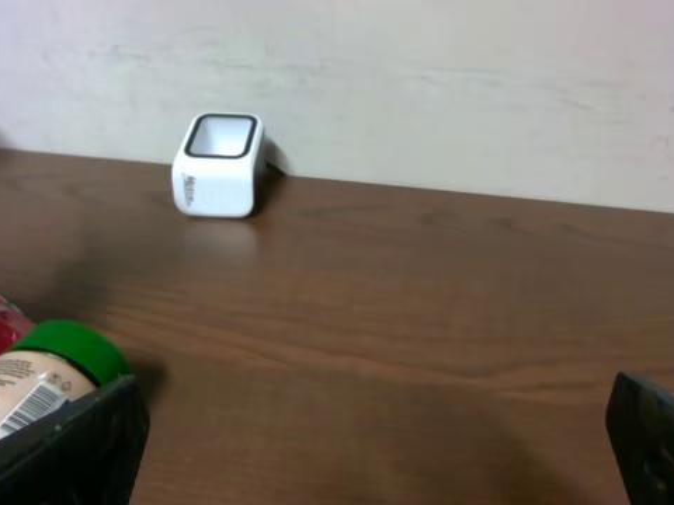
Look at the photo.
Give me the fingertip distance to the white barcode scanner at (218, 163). 43.9 centimeters away.
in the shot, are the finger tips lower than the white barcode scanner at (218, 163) Yes.
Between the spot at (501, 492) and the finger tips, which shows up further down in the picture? In the picture, the spot at (501, 492) appears further down.
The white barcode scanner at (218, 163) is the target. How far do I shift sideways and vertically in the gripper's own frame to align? The gripper should go 16.6 centimeters to the left and 4.5 centimeters down.
